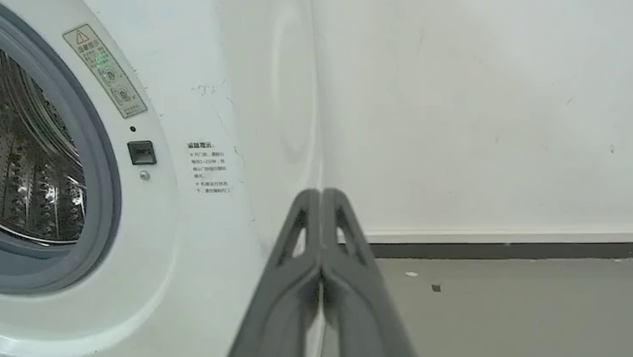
Need to know if the spot at [465, 15] is further from the camera than the spot at [505, 181].
(A) Yes
(B) No
B

If I'm looking through this camera, how far away is the spot at [579, 178]?
(A) 84.1 cm
(B) 179.8 cm
A

How far is the spot at [553, 217] from where the picture was taken?
(A) 88.1 cm
(B) 18.9 cm
(C) 40.8 cm
A

i need the depth for the spot at [627, 264]
(A) 18.8 cm
(B) 88.0 cm
(C) 40.7 cm
(D) 8.7 cm
B

How far away from the viewer does the spot at [378, 47] sit?
(A) 142.7 cm
(B) 78.6 cm
B

